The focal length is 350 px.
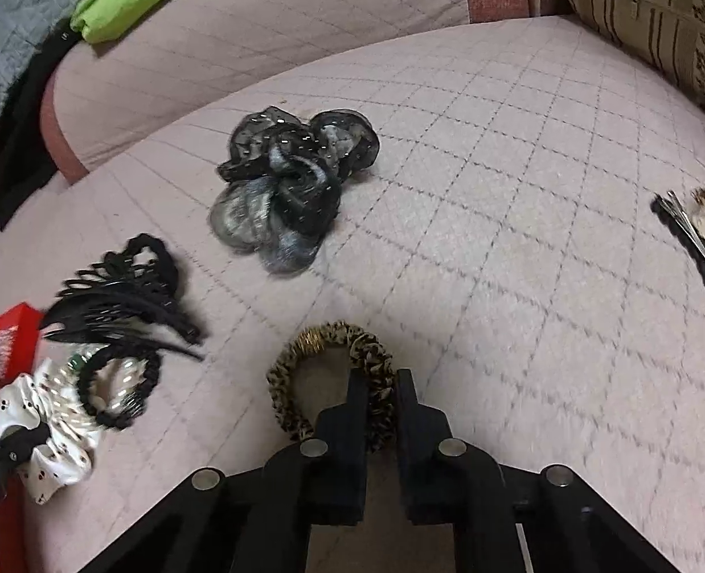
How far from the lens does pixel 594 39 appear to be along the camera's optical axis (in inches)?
9.90

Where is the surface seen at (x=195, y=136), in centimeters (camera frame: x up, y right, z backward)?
(15.5, -16.7, -31.5)

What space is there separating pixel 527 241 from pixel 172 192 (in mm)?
269

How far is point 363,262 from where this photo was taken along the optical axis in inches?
6.60

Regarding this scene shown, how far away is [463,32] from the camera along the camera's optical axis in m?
0.303

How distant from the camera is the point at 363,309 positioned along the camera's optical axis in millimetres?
154

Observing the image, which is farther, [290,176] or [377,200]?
[377,200]

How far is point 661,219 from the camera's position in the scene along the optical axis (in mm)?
128

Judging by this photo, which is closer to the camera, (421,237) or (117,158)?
(421,237)

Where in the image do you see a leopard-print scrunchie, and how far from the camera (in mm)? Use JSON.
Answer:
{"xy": [282, 385], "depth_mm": 135}

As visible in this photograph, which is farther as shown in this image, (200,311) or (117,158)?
(117,158)

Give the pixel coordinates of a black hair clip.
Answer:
(689, 242)

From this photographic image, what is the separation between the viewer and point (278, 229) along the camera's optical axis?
0.541 feet

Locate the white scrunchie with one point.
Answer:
(62, 442)

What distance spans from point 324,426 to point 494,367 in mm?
72

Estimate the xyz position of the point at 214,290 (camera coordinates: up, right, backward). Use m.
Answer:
(-0.002, -0.079, -0.189)

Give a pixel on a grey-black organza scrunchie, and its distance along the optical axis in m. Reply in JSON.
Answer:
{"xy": [290, 180], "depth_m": 0.157}

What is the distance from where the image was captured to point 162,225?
0.242 m

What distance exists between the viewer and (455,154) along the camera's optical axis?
0.621 feet

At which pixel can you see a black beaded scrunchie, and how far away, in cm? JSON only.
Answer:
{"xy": [114, 391], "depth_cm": 17.5}

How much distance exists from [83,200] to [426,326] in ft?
1.490
